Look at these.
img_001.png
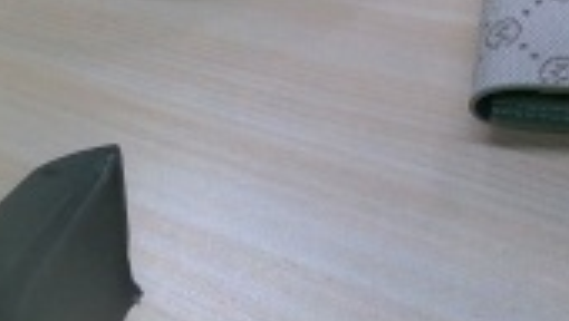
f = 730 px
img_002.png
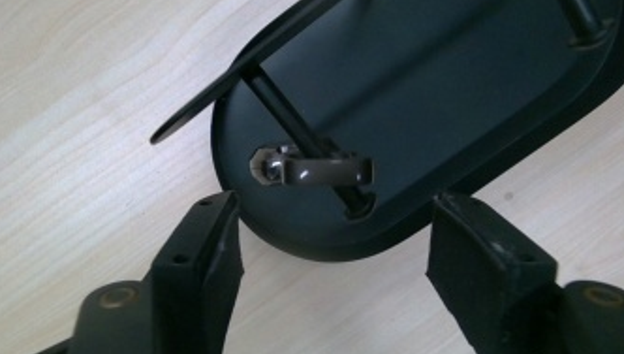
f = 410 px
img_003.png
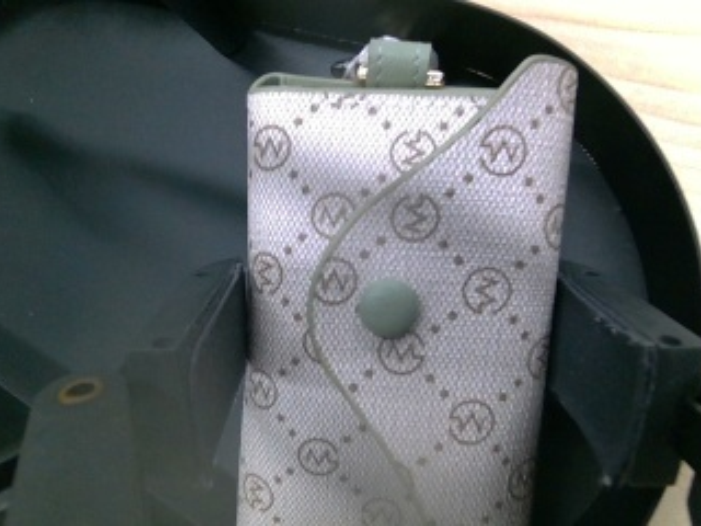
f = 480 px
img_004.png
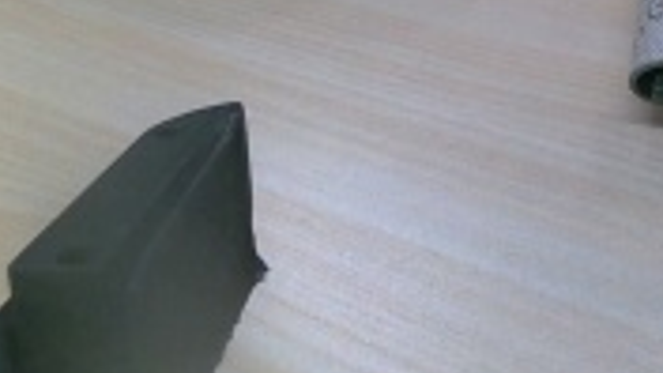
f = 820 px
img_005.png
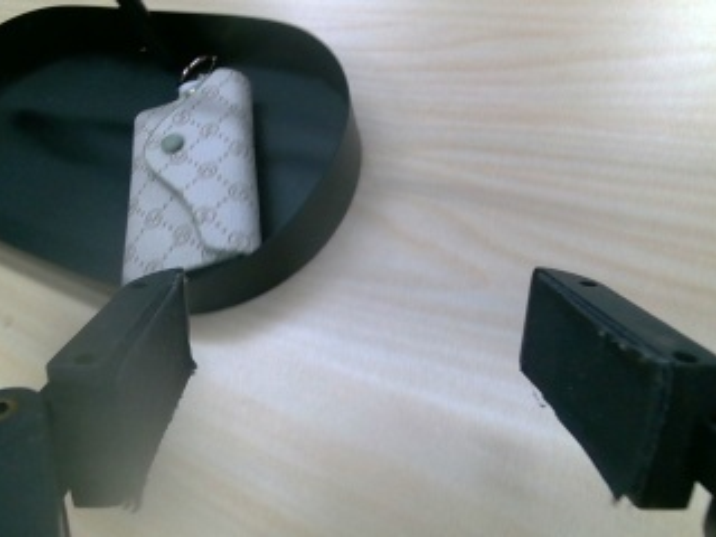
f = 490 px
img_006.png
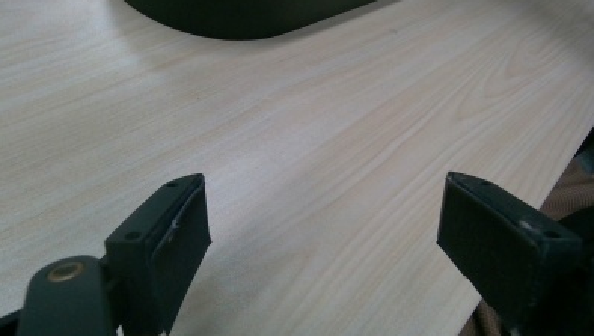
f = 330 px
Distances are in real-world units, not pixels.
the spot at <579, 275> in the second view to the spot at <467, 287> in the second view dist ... 11.2 inches
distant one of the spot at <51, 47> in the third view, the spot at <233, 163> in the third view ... The spot at <51, 47> in the third view
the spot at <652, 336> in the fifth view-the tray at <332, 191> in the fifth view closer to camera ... The spot at <652, 336> in the fifth view
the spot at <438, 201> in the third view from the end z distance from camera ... 7.2 inches
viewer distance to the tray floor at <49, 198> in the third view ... 6.8 inches
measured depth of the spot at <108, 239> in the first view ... 3.5 inches
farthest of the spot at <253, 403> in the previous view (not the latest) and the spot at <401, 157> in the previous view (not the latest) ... The spot at <401, 157> in the previous view (not the latest)
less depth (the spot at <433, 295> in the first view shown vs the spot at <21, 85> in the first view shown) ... The spot at <433, 295> in the first view shown
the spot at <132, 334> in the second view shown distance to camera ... 2.3 inches
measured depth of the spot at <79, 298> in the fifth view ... 8.6 inches
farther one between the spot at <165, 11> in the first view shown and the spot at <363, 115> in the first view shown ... The spot at <165, 11> in the first view shown
